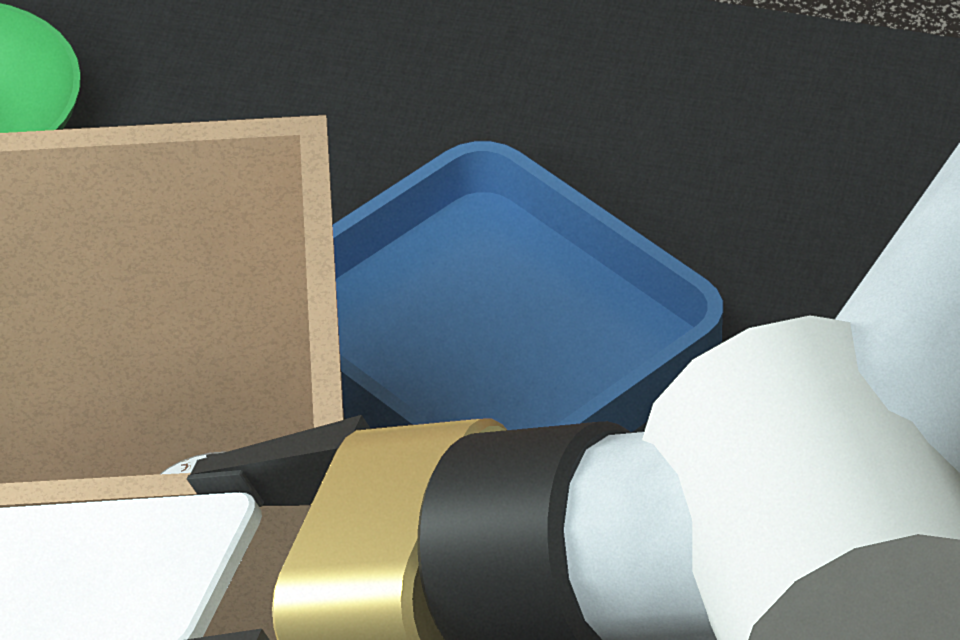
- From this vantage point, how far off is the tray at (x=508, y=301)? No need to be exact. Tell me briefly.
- Roughly 1.9 m from the viewpoint.
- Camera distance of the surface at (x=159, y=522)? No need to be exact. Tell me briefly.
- Maybe 1.4 m.
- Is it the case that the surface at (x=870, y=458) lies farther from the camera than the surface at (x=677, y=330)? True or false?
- False.
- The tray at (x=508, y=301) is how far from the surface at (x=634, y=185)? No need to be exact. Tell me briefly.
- They're about 0.1 m apart.
